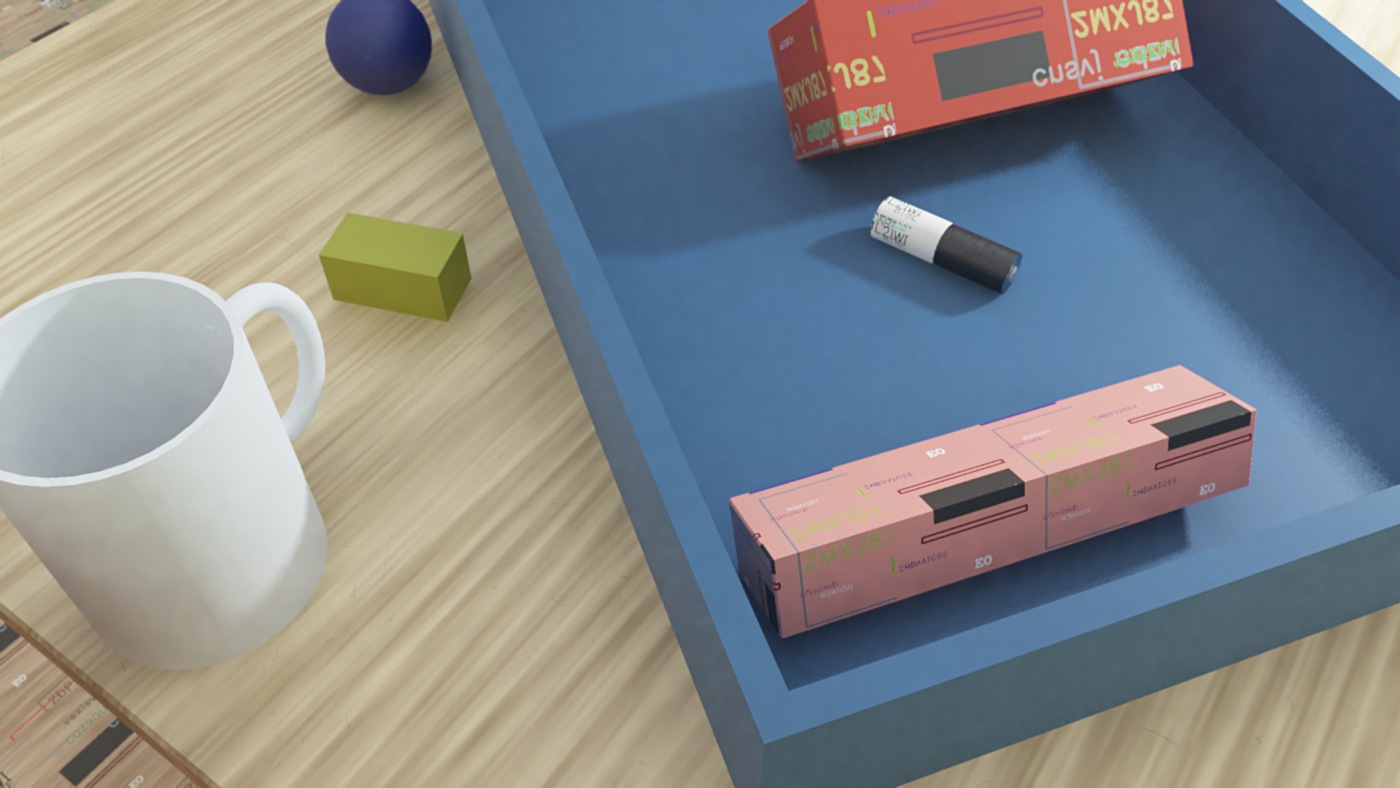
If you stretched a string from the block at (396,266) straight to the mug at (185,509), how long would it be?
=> Somewhere around 18.5 cm.
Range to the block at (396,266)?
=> That's 53.4 cm.
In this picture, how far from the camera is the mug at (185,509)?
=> The camera is 37.6 cm from the mug at (185,509).
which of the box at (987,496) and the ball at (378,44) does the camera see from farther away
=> The ball, by depth.
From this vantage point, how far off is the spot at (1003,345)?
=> About 53.9 cm from the camera.
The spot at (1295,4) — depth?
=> The depth is 59.2 cm.
